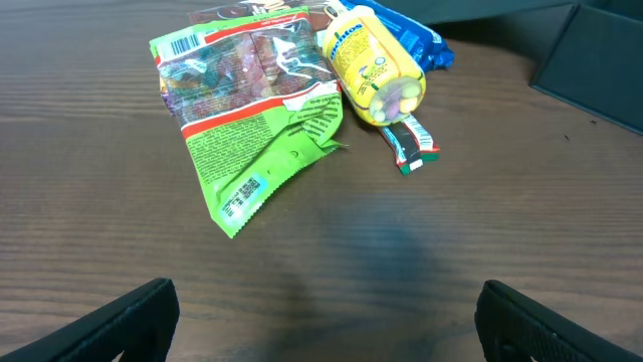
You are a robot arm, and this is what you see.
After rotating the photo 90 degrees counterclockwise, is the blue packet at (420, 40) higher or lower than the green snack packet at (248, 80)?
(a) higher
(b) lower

(a) higher

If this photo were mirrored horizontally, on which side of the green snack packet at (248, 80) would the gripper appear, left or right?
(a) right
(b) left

(b) left

